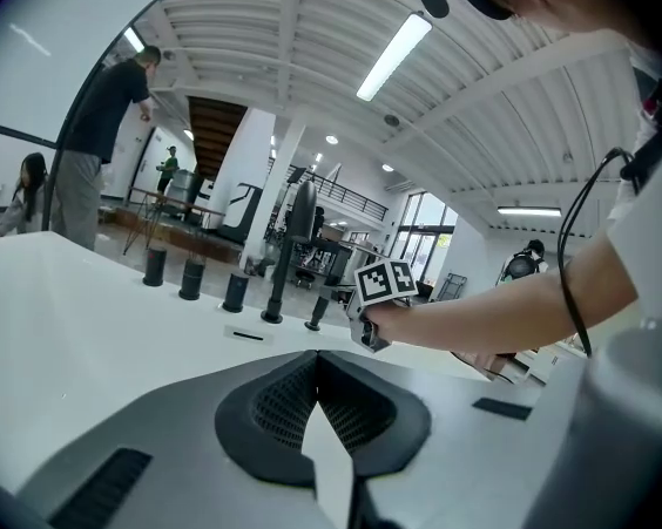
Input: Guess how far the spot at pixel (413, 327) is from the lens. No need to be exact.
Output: I'd say 0.3 m.
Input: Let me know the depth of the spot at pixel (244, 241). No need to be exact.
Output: 2.9 m from the camera.
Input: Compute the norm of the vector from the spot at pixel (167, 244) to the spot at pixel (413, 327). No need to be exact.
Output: I get 3.3 m.
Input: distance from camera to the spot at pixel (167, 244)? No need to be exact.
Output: About 2.1 m from the camera.
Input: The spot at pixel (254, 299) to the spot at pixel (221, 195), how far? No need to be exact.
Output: It's about 2.1 m.
